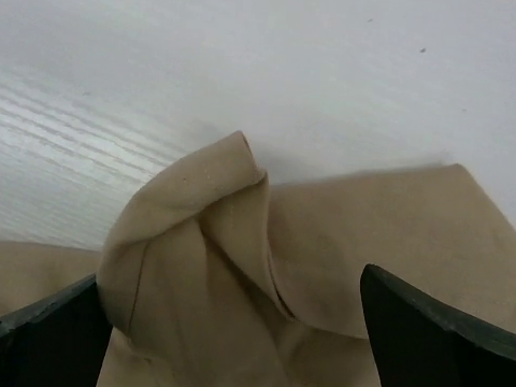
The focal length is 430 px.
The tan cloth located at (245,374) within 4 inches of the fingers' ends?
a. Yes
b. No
a
